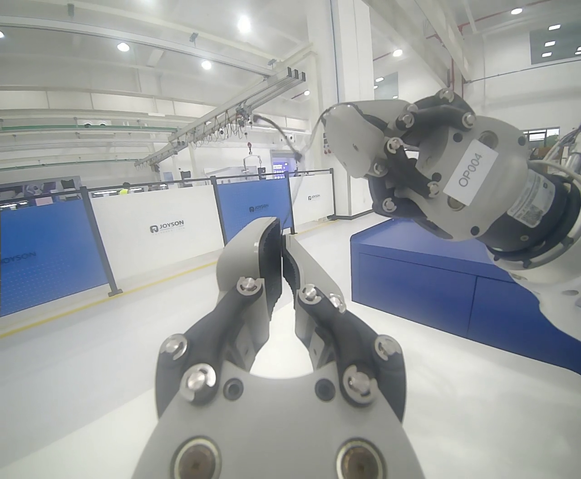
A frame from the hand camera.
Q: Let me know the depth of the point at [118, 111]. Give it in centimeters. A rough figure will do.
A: 454 centimeters
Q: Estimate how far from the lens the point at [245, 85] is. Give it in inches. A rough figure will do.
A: 197 inches
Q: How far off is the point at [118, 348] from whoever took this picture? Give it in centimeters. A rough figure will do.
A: 156 centimeters
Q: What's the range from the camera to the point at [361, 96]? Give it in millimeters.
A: 4051 millimeters
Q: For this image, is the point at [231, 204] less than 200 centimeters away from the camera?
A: no
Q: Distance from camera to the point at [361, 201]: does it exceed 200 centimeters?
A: yes
